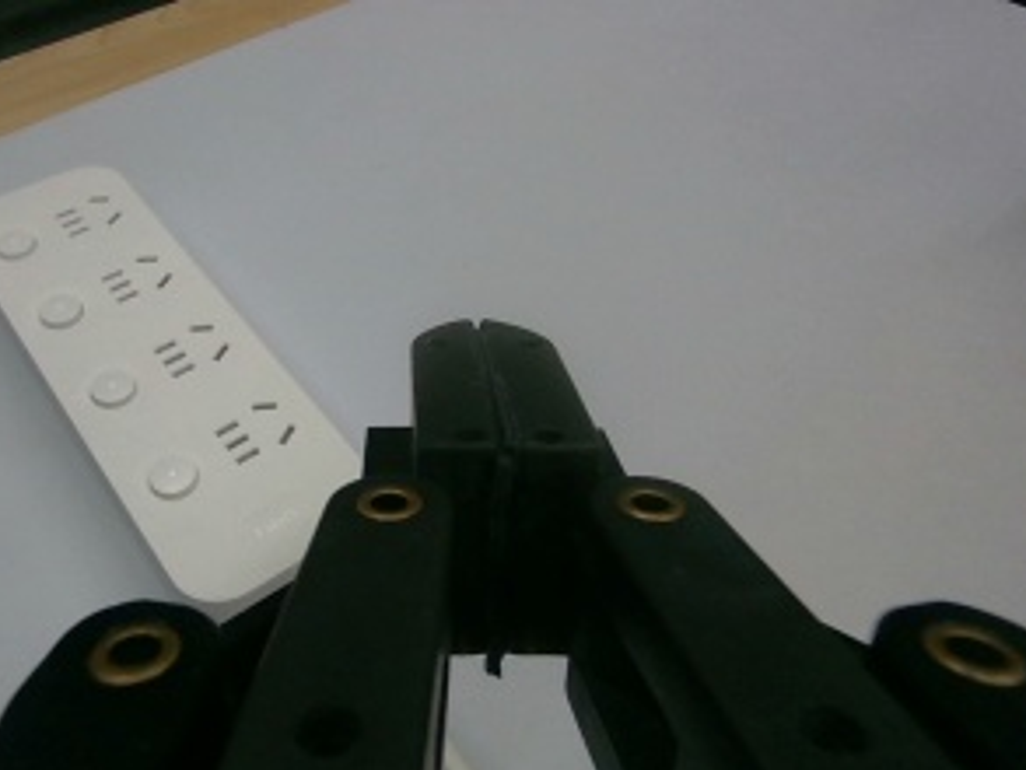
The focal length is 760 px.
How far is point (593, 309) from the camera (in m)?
0.327
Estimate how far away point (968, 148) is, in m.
0.405
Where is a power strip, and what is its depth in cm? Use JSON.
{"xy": [222, 453], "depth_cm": 23.7}
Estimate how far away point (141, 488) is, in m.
0.230
